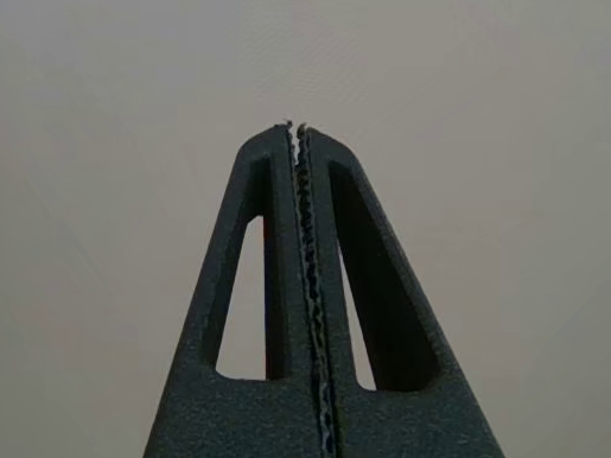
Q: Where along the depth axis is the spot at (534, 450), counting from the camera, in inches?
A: Around 27.4in.
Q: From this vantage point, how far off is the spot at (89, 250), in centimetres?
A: Around 53.6cm.
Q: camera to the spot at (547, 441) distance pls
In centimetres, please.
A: Around 68.9cm.
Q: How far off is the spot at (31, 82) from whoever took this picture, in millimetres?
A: Around 450mm.
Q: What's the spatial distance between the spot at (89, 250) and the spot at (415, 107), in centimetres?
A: Around 24.7cm.
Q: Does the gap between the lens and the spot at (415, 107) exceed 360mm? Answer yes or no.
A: Yes.
